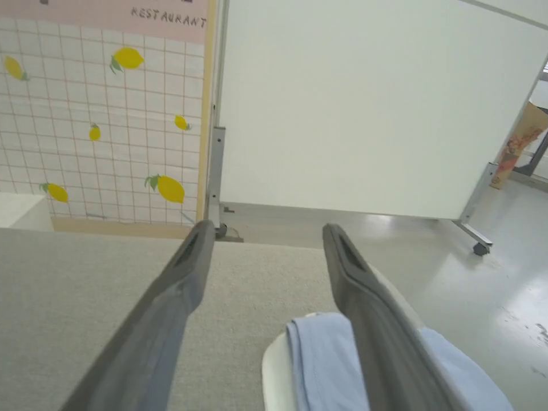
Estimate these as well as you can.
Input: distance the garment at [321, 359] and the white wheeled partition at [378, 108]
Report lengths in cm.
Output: 98.0 cm
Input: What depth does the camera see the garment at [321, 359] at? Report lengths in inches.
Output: 9.5 in
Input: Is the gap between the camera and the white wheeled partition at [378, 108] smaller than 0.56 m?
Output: no
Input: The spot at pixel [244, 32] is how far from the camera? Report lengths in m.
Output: 0.848 m
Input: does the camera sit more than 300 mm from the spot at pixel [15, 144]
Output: yes
